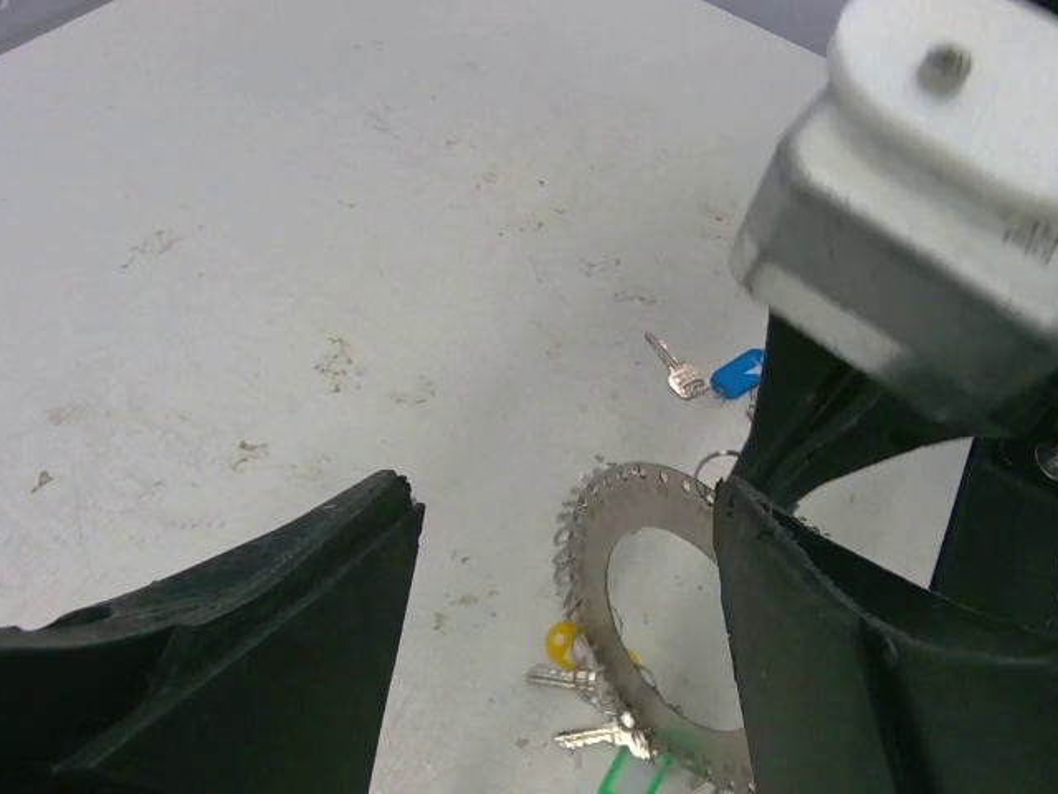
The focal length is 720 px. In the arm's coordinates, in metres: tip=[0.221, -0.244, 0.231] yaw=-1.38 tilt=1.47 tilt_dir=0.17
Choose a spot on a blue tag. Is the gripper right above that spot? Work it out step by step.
Blue tag: pixel (736, 376)
Going straight down, the gripper lands at: (497, 698)
Gap right in the image ~ 0.133 m
Gap up in the image ~ 0.192 m
Image right, in the arm's axes = (cos(yaw), sin(yaw)) = (cos(-1.38), sin(-1.38)) = (0.190, -0.982)
Image up, in the arm's axes = (-sin(yaw), cos(yaw)) = (0.982, 0.190)
Move = gap right * image right + gap up * image up = 0.133 * (0.190, -0.982) + 0.192 * (0.982, 0.190) = (0.214, -0.094) m
Goal = tip + move = (0.221, -0.244) + (0.214, -0.094) = (0.435, -0.338) m
Length of the move = sqrt(0.214**2 + (-0.094)**2) = 0.234 m
Lined up (within 0.02 m)? 0.234 >= 0.02, so no
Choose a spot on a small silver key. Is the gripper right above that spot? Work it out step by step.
Small silver key: pixel (683, 376)
Going straight down, the gripper lands at: (497, 698)
Gap right in the image ~ 0.100 m
Gap up in the image ~ 0.191 m
Image right, in the arm's axes = (cos(yaw), sin(yaw)) = (cos(-1.38), sin(-1.38)) = (0.190, -0.982)
Image up, in the arm's axes = (-sin(yaw), cos(yaw)) = (0.982, 0.190)
Move = gap right * image right + gap up * image up = 0.100 * (0.190, -0.982) + 0.191 * (0.982, 0.190) = (0.207, -0.062) m
Goal = tip + move = (0.221, -0.244) + (0.207, -0.062) = (0.428, -0.306) m
Length of the move = sqrt(0.207**2 + (-0.062)**2) = 0.216 m
Lined up (within 0.02 m)? 0.216 >= 0.02, so no
